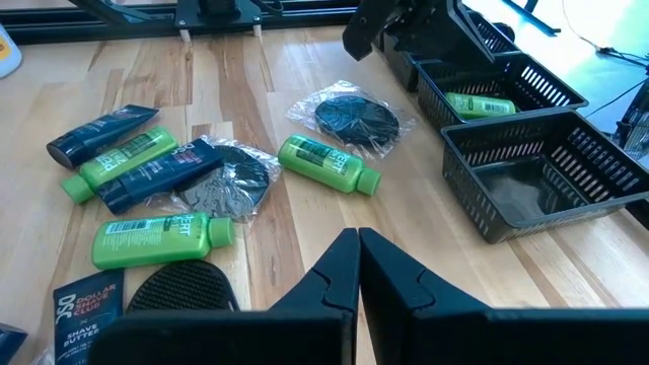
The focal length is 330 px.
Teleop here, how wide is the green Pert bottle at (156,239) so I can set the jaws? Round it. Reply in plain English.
Measured across, the green Pert bottle at (156,239) comes to 4 centimeters.
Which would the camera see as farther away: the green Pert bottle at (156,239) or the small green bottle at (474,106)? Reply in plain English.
Between the green Pert bottle at (156,239) and the small green bottle at (474,106), the greater distance from the camera belongs to the small green bottle.
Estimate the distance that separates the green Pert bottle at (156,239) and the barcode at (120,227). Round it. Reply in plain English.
A straight line from the green Pert bottle at (156,239) to the barcode at (120,227) would be 3 centimeters long.
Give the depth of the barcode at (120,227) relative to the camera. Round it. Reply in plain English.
Along the camera's viewing axis, the barcode at (120,227) is 25 centimeters out.
